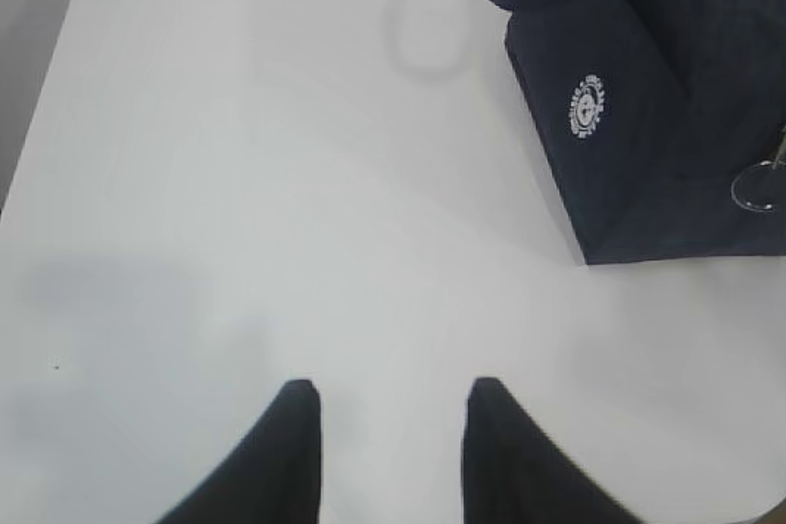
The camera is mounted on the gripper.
Is it false that the white round logo sits right of the photo's centre?
no

Swiping the white round logo away from the gripper: left or right, from the camera's view?
right

